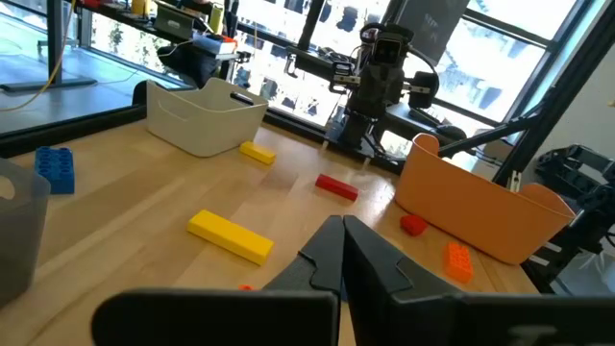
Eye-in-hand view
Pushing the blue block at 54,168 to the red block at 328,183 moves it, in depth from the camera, farther
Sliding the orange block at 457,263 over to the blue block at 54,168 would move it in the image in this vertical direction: up.
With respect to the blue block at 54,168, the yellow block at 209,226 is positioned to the right in the frame.
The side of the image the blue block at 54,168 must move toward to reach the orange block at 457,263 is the right.
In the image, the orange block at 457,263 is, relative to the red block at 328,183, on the right.
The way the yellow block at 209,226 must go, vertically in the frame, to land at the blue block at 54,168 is up.
